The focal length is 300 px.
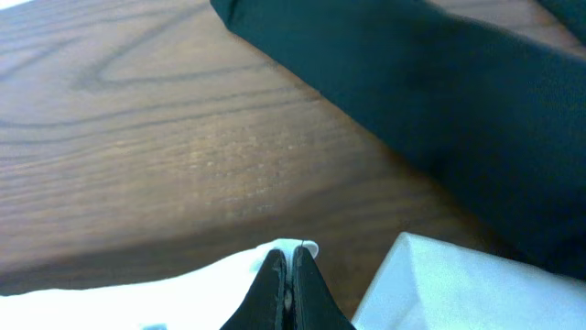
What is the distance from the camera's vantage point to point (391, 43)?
15.3 centimetres

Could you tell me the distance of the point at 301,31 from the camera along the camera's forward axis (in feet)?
0.558

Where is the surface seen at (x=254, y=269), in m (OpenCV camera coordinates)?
(-0.017, 0.050, 0.142)

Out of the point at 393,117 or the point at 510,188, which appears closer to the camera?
the point at 510,188

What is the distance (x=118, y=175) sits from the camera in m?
0.178

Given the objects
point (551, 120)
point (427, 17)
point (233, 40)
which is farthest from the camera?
point (233, 40)

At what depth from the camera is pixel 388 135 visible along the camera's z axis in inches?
5.81

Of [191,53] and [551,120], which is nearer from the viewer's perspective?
[551,120]

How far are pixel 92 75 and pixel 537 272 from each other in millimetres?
276

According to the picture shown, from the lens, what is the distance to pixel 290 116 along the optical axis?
0.165m

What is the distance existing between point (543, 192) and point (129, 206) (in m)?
0.199

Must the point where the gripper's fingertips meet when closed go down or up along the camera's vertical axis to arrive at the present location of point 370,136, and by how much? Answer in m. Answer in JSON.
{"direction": "up", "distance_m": 0.049}

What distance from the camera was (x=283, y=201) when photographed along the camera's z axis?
0.150m

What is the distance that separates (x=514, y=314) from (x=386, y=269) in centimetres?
4.5

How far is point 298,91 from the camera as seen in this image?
0.169 meters

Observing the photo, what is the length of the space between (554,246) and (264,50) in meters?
0.167

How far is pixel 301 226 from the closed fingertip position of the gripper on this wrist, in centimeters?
5.0

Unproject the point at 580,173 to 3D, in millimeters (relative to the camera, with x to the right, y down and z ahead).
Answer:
(109, 4, 110)

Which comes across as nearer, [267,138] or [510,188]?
[510,188]

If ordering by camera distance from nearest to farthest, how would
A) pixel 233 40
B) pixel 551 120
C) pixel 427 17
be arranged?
pixel 551 120 < pixel 427 17 < pixel 233 40

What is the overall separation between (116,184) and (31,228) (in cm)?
6.1

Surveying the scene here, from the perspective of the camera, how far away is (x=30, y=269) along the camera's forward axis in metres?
0.171

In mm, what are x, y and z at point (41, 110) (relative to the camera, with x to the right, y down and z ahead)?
(-179, -38, 212)

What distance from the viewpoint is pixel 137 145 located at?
0.598ft

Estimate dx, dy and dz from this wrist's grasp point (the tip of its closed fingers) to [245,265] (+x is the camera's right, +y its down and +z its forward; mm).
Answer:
(-21, 14, 49)

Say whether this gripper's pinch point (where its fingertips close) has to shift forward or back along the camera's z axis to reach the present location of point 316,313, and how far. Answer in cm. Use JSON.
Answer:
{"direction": "back", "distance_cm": 3.7}

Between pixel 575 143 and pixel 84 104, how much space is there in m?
0.270
